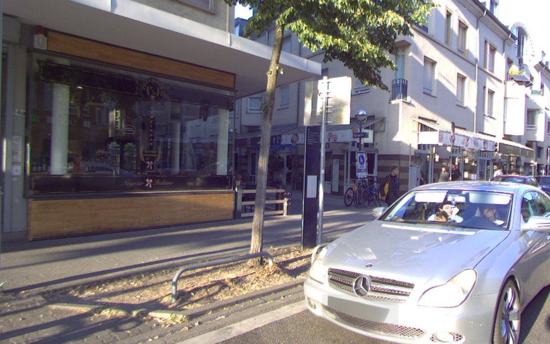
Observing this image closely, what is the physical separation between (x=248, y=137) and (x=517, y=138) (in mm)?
19596

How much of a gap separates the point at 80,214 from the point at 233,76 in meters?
4.76

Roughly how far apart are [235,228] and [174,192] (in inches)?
61.8

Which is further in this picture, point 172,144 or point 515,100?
point 515,100

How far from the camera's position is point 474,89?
22595 mm

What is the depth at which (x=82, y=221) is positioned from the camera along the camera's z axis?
8.11m

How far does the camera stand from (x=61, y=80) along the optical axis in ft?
25.5

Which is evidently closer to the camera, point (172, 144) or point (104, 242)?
point (104, 242)

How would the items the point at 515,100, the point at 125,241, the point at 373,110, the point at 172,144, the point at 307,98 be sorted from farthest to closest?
the point at 515,100 > the point at 373,110 > the point at 172,144 > the point at 125,241 > the point at 307,98

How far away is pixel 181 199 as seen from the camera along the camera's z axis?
9599 millimetres

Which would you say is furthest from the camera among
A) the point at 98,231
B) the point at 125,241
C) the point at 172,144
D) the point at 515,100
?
the point at 515,100

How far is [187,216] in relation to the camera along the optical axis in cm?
971

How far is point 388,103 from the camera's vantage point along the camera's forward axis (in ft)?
57.8

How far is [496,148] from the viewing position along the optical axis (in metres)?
21.8

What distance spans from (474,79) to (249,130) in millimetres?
15302

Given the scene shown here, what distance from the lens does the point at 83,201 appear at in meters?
8.08

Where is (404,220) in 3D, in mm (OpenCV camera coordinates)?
(1434, 515, 4469)

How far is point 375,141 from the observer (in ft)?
60.0

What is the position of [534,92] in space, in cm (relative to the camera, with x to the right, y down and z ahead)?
(2091, -614, 3165)

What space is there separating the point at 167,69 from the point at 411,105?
11.7m

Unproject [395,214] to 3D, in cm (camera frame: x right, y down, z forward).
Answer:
(154, 53, 513)

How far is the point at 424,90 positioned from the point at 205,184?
12.5m

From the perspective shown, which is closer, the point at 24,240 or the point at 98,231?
the point at 24,240
